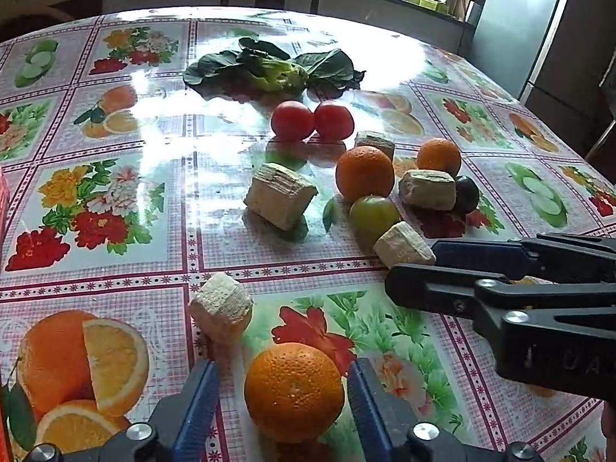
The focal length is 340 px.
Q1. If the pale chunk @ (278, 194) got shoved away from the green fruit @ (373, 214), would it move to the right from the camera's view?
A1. No

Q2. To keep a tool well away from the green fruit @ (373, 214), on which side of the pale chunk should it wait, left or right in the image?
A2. Left

